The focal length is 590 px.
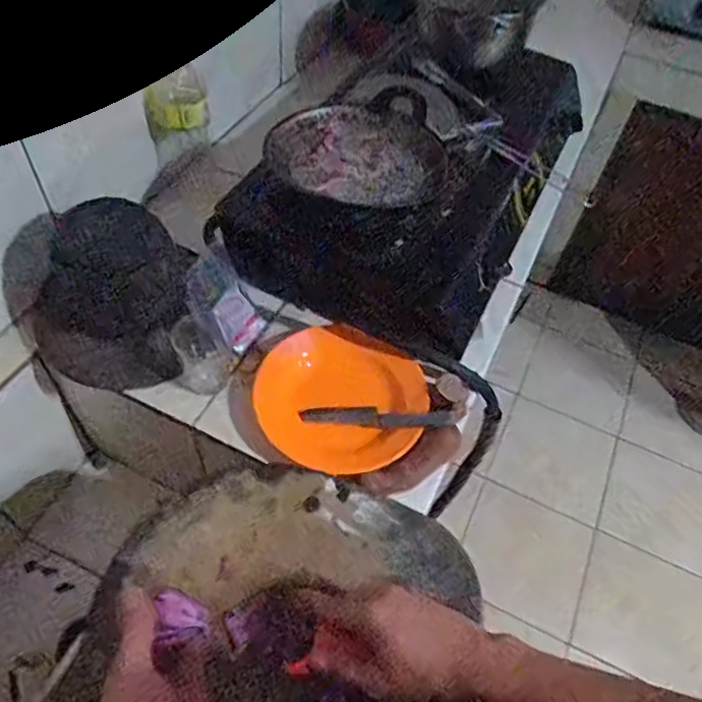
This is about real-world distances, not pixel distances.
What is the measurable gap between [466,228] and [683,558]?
130.1 centimetres

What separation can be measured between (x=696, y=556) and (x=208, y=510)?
4.929 ft

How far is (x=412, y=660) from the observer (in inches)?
17.67

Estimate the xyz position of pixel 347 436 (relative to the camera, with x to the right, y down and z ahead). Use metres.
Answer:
(-0.004, 0.108, 0.747)

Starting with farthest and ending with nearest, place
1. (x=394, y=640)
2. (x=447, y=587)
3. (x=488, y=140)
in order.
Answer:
(x=488, y=140)
(x=447, y=587)
(x=394, y=640)

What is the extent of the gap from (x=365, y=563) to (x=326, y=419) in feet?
0.680

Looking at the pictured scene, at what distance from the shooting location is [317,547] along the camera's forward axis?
603mm

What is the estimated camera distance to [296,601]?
53.8cm

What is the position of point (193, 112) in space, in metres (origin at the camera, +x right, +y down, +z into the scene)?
(-0.225, -0.341, 0.850)

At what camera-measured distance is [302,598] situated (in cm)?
53.7

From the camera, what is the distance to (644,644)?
4.492ft

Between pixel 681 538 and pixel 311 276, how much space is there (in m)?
1.363

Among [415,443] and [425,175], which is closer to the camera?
[415,443]

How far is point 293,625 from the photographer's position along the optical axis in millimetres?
528

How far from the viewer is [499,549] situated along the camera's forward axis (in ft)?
5.023

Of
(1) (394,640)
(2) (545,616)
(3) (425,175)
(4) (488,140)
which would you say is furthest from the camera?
(2) (545,616)

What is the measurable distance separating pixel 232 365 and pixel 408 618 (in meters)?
0.410

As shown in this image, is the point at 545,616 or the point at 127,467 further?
the point at 545,616

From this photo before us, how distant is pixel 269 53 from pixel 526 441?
1.251 metres

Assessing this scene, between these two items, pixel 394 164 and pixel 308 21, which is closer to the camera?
pixel 394 164

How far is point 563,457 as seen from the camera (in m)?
1.734

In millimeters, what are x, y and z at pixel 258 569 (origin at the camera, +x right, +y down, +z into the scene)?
(-92, 218, 592)

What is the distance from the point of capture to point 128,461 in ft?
3.096
